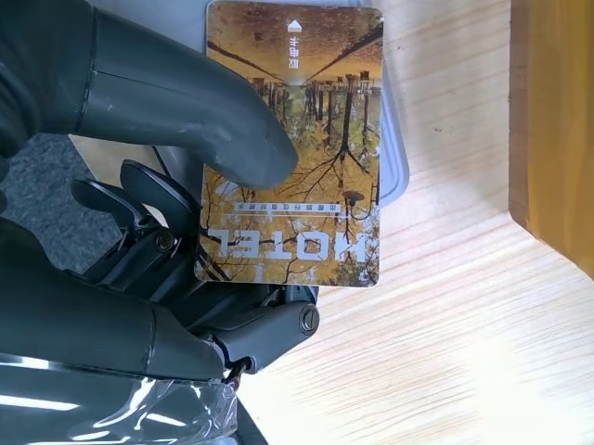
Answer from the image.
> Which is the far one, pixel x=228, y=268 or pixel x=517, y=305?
pixel x=517, y=305
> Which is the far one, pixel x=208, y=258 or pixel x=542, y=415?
pixel x=542, y=415
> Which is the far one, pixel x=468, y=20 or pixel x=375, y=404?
pixel x=375, y=404
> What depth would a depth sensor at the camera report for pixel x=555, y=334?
~267 mm
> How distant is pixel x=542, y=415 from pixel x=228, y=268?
~296 mm
